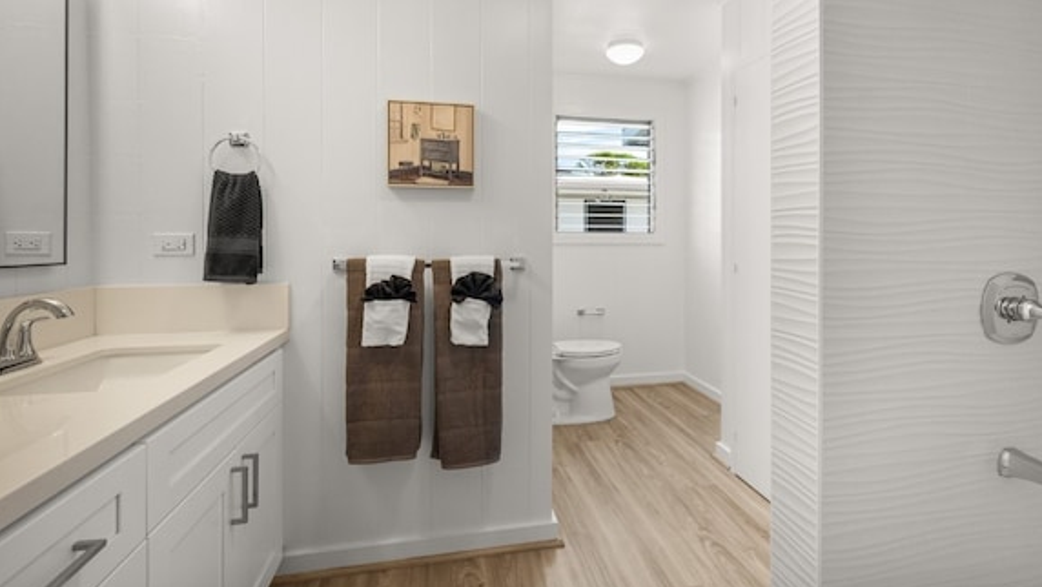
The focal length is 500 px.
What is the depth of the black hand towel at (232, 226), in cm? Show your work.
Edges: (239, 173), (232, 282)
Real span ≈ 37.2 cm
Span in the image = √((239 − 232)² + (282 − 173)²) = 109 px
Distance from the camera = focal length × real span ÷ span in the image = 500 × 37.2 ÷ 109 = 170.6 cm
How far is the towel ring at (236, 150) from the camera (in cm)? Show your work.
Edges: (207, 155), (259, 155)
Real span ≈ 18.2 cm
Span in the image = 259 − 207 = 52 px
Distance from the camera = focal length × real span ÷ span in the image = 500 × 18.2 ÷ 52 = 175.0 cm
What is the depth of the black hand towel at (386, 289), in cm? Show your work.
Edges: (363, 291), (416, 292)
Real span ≈ 18.8 cm
Span in the image = √((416 − 363)² + (292 − 291)²) = 53 px
Distance from the camera = focal length × real span ÷ span in the image = 500 × 18.8 ÷ 53 = 177.4 cm
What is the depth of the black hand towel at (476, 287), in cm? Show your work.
Edges: (450, 289), (502, 294)
Real span ≈ 19.3 cm
Span in the image = √((502 − 450)² + (294 − 289)²) = 52 px
Distance from the camera = focal length × real span ÷ span in the image = 500 × 19.3 ÷ 52 = 185.6 cm
